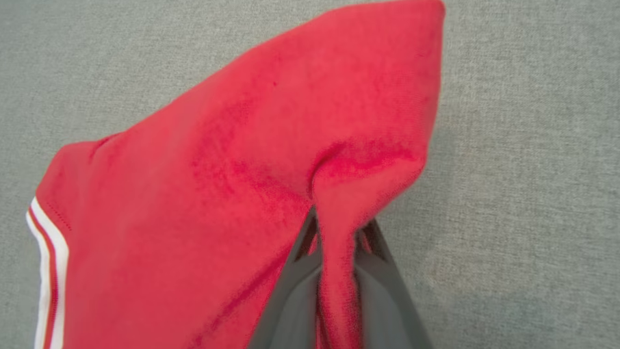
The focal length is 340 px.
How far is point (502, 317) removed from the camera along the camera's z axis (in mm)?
133

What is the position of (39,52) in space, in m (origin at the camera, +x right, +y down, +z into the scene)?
(-0.223, -0.101, 0.284)

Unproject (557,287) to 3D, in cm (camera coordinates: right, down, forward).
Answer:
(10.1, 4.6, 13.0)

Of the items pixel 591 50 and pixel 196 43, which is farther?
pixel 196 43

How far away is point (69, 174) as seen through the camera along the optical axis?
0.202 metres

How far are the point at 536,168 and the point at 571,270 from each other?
4.5 centimetres

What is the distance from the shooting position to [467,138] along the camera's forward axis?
0.157 metres

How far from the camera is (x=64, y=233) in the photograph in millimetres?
194

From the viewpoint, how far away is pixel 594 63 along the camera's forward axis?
151mm

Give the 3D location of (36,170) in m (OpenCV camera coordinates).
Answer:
(-0.190, -0.003, 0.239)

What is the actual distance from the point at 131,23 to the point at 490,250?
0.913ft

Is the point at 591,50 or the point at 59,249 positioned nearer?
the point at 591,50

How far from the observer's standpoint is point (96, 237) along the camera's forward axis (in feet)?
0.558

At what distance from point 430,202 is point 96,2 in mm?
303

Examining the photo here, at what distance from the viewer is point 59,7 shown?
297mm

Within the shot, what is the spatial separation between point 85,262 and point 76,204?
0.039 metres

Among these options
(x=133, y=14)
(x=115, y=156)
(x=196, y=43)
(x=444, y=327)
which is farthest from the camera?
(x=133, y=14)

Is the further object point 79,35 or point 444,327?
point 79,35

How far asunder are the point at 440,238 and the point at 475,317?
0.035 metres

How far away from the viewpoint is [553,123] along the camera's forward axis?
0.148m

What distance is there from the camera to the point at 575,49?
0.155 meters

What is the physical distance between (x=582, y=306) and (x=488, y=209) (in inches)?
2.03

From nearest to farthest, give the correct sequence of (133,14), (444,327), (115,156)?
(444,327) → (115,156) → (133,14)
